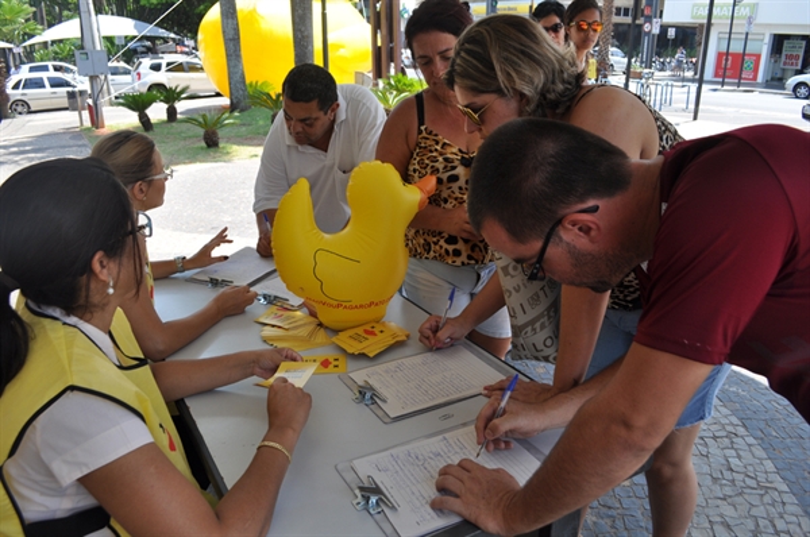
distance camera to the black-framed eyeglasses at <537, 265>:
1.08 metres.
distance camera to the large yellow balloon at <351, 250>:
1.53 metres.
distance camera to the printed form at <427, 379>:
1.43 metres.
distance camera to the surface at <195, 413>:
1.35 metres.
